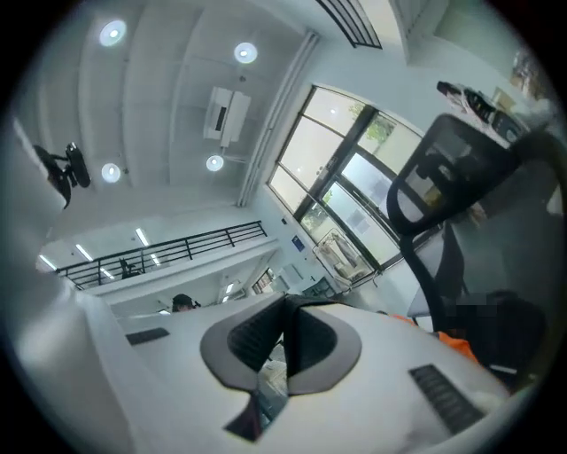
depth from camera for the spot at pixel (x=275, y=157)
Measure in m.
4.34 meters
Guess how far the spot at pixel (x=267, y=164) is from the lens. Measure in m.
4.40 meters
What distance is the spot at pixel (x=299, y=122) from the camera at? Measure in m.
3.48 meters
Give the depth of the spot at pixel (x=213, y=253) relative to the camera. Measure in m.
3.81 meters
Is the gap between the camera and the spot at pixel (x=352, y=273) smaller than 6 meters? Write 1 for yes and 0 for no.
1
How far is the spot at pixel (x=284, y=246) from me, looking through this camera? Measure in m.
4.56 meters
